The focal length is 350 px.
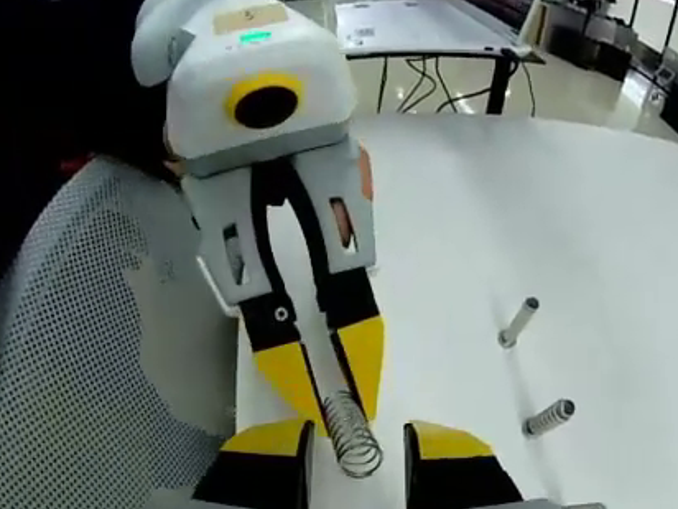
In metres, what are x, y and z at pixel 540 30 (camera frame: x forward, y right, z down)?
(3.304, 2.582, -2.986)

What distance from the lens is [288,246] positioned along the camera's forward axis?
34.8 centimetres

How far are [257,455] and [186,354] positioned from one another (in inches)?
7.95

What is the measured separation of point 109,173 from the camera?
215 millimetres

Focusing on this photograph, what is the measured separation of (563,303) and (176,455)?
0.36 m

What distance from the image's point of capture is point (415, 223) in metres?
0.36

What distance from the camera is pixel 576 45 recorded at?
314.7 cm

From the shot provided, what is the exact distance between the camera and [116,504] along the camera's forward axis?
0.15 m

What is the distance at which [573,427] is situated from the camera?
0.21m

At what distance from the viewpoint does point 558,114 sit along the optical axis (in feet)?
7.45

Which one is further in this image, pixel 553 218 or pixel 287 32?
pixel 553 218

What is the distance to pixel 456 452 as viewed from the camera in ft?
0.29

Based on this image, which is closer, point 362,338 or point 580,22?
point 362,338

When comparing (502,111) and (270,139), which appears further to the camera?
(502,111)

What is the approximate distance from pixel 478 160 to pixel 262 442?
1.462 feet

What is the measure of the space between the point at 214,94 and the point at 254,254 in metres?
0.07

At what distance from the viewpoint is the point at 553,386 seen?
0.762 feet

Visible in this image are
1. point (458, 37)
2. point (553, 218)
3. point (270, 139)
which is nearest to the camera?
point (270, 139)

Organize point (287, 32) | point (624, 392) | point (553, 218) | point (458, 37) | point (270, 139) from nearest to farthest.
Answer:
point (287, 32)
point (270, 139)
point (624, 392)
point (553, 218)
point (458, 37)

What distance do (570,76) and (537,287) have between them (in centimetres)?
425.5

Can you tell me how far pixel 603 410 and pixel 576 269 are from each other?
6.16 inches

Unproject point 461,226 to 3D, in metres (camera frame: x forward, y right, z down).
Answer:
(0.356, 0.130, -0.031)

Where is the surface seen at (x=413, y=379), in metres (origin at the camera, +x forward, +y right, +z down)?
(0.251, 0.057, 0.096)
